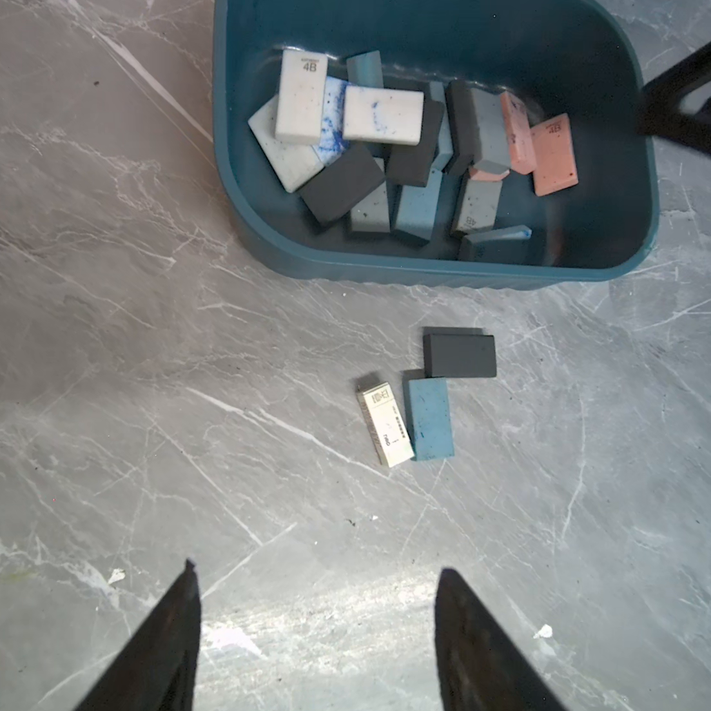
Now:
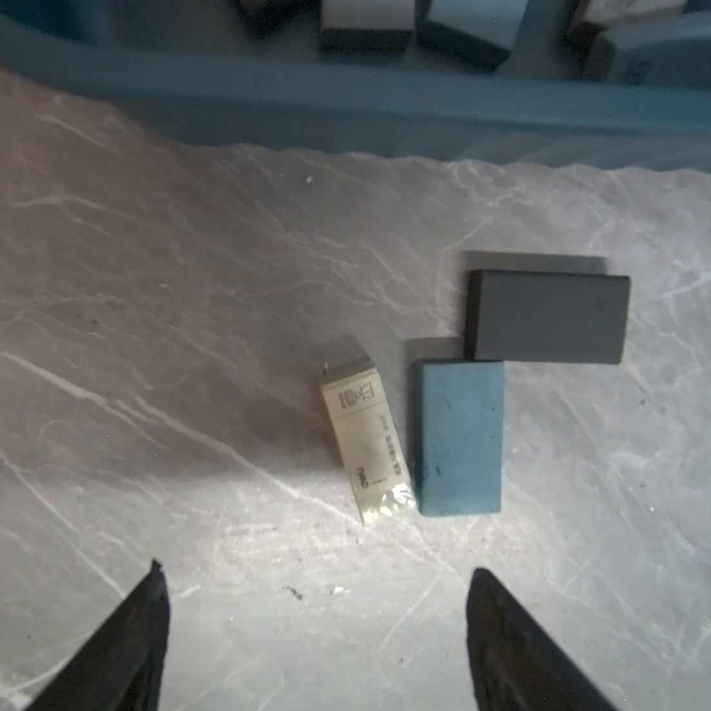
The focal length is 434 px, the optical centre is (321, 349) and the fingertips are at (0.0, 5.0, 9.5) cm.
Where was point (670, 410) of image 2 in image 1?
[524, 402]
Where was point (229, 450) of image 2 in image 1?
[310, 436]
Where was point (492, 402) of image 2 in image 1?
[443, 398]
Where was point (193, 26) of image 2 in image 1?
[290, 226]
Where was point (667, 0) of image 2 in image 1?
[487, 223]
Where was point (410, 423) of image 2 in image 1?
[405, 411]
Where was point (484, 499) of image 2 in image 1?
[446, 450]
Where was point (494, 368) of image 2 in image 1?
[441, 381]
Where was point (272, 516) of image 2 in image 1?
[335, 474]
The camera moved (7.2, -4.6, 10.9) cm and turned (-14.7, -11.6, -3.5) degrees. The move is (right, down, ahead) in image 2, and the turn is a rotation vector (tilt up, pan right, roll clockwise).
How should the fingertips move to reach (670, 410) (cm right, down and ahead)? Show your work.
In image 1: (524, 402)
Lens distortion: small
Corrected for the turn = (524, 402) rotated by (14.7, 11.6, 3.5) degrees = (643, 306)
Shift in y = 306 - 410 = -104 px
Pixels from centre = 306 - 349 = -43 px
Depth = (focal length · move down - pixels from centre · move ahead) / shift = (434 · (-4.6) - (-43) · 10.9) / (-104) = (-1996.4 - (-468.7)) / (-104) = -1527.7 / (-104) = 14.7 cm
Right of the camera = (x - centre x) · depth / focal length = (670 - 321) · 14.7 / 434 = 11.8 cm
Down from the camera = (y - centre y) · depth / focal length = (410 - 349) · 14.7 / 434 = 2.1 cm
Offset = (right, down, depth) - fingertips = (11.8, 2.1, 14.7) - (0.0, 5.0, 9.5) = (11.8, -2.9, 5.2) cm
Between the fingers? no
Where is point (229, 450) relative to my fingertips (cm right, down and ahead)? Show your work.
In image 1: (310, 436)
Lens distortion: small
Corrected for the turn = (310, 436) rotated by (14.7, 11.6, 3.5) degrees = (397, 325)
Shift in x = 397 - 229 = 168 px
Pixels from centre = 397 - 321 = 76 px
Depth = (focal length · move right - pixels from centre · move ahead) / shift = (434 · 7.2 - 76 · 10.9) / 168 = (3124.8 - 828.4) / 168 = 2296.4 / 168 = 13.7 cm
Right of the camera ≈ -2.9 cm
Down from the camera ≈ 3.0 cm
Offset = (right, down, depth) - fingertips = (-2.9, 3.0, 13.7) - (0.0, 5.0, 9.5) = (-2.9, -2.0, 4.2) cm
Between the fingers? no
